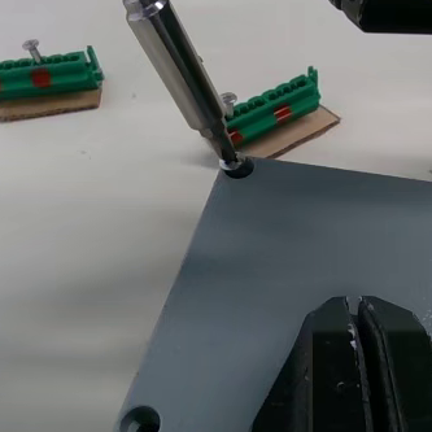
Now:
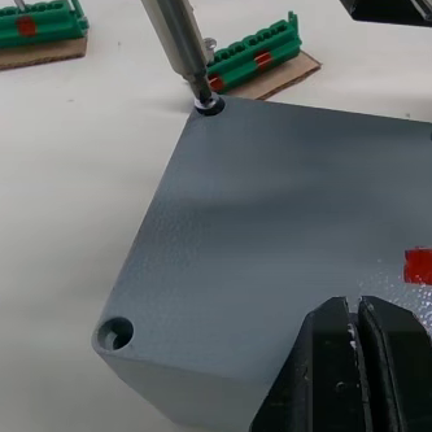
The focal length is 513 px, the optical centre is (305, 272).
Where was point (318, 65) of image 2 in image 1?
[337, 119]
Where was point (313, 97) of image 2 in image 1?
[333, 152]
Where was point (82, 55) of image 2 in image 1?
[96, 106]
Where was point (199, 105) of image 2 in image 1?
[224, 166]
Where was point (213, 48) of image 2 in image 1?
[233, 103]
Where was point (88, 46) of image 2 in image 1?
[103, 97]
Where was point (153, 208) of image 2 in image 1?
[184, 276]
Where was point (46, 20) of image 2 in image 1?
[61, 71]
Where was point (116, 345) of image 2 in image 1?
out of view
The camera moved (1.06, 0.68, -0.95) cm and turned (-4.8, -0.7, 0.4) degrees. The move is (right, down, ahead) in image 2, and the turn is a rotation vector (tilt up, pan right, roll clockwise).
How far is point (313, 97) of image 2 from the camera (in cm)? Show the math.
In image 1: (333, 152)
Lens distortion: small
With the camera's turn undone = (333, 152) rotated by (4.8, 0.7, -0.4) degrees = (339, 105)
Parallax in x = 339 − 313 = 26 px
Pixels from centre = 339 − 305 = 34 px
Depth = (focal length × move right − pixels from centre × move ahead) / parallax = (513 × 1.06 − 34 × (-0.95)) / 26 = (543.78 − (-32.3)) / 26 = 576.08 / 26 = 22.2 cm
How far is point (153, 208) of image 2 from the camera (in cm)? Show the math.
In image 1: (184, 276)
Lens distortion: small
With the camera's turn undone = (184, 276) rotated by (4.8, 0.7, -0.4) degrees = (190, 234)
Parallax in x = 190 − 153 = 37 px
Pixels from centre = 190 − 305 = -115 px
Depth = (focal length × move right − pixels from centre × move ahead) / parallax = (513 × 1.06 − (-115) × (-0.95)) / 37 = (543.78 − 109.25) / 37 = 434.53 / 37 = 11.7 cm
